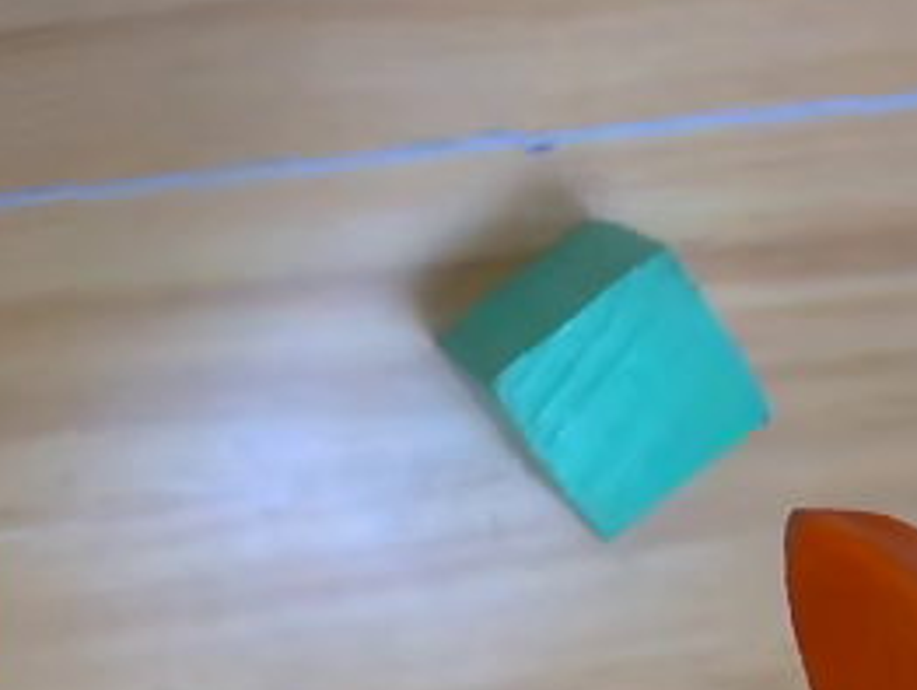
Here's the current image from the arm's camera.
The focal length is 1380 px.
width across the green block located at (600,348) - 4 cm
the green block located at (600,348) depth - 24 cm
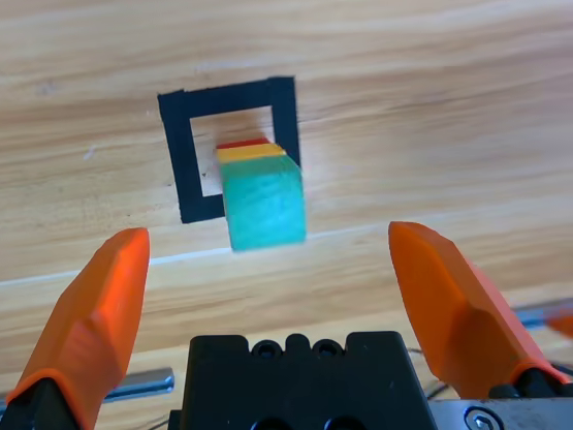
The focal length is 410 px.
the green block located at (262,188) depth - 20 cm
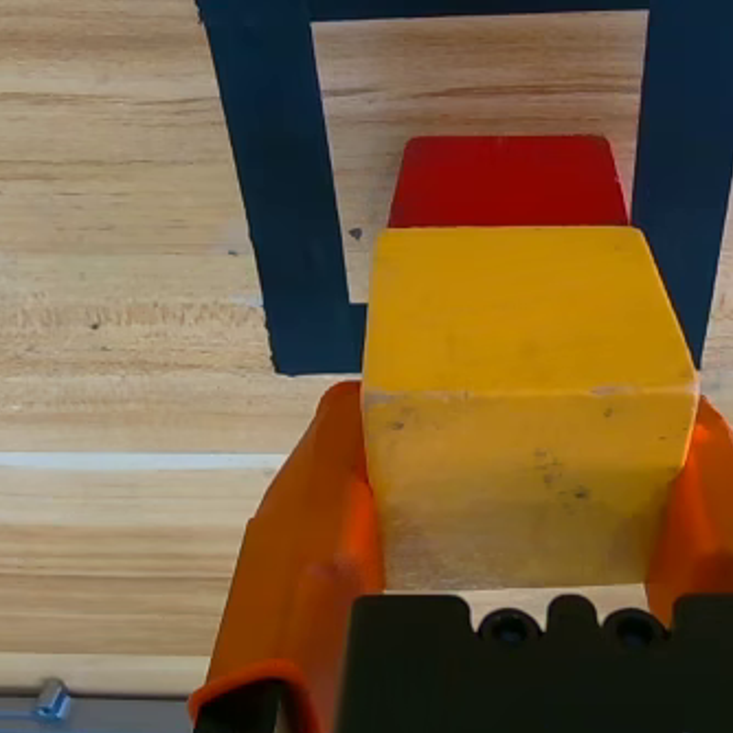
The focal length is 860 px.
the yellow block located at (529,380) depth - 11 cm
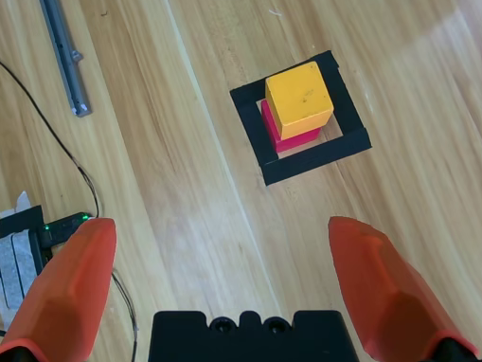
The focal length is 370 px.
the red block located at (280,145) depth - 33 cm
